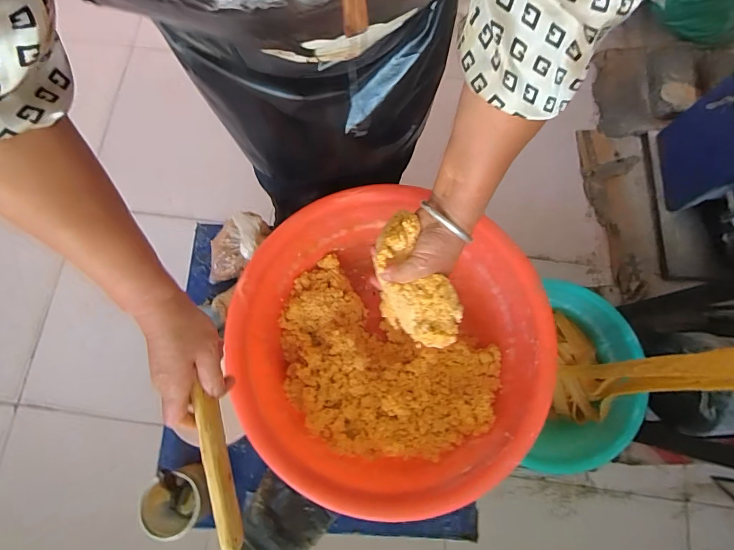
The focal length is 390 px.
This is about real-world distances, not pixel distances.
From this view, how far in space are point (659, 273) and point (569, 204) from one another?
13.09 inches

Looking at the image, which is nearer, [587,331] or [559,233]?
[587,331]

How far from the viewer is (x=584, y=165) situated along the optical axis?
130.8 centimetres

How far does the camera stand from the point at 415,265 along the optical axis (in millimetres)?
416

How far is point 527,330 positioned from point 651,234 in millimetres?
974

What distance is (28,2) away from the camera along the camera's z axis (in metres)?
0.21

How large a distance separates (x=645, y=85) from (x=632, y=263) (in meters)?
0.70

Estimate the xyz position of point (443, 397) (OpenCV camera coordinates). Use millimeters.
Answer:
(114, 184, 586)

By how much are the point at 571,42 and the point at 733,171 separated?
1150 mm

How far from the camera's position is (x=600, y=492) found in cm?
104.9

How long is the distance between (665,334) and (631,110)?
0.84 m

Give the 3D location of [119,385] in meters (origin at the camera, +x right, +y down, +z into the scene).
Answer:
(-0.686, 0.306, 1.082)

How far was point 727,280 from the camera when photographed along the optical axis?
1.01 meters

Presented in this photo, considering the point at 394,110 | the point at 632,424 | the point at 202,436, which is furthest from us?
the point at 632,424

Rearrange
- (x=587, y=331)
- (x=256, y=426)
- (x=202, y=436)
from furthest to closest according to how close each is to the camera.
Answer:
(x=587, y=331), (x=256, y=426), (x=202, y=436)

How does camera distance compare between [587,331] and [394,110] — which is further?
[587,331]

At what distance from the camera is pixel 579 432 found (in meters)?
0.98

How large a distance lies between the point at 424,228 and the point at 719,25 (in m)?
1.66

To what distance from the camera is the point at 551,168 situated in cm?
135.3

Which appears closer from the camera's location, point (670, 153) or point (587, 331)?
point (587, 331)

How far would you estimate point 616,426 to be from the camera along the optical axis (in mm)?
908

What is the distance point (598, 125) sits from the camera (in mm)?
1369

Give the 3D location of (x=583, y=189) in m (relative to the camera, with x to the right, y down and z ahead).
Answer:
(0.714, -0.282, 1.291)
